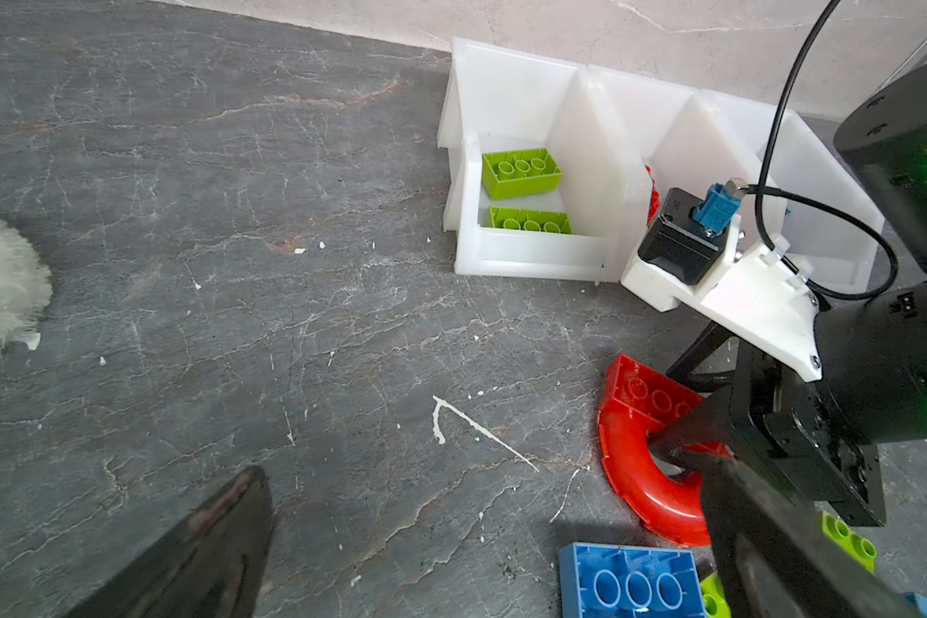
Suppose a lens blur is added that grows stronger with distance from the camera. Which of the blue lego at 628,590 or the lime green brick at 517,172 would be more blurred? The lime green brick.
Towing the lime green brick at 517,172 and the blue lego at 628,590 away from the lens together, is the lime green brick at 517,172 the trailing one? No.
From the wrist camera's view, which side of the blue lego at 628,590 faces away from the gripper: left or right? Right.
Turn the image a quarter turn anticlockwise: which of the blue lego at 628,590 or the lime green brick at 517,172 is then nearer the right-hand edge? The blue lego.
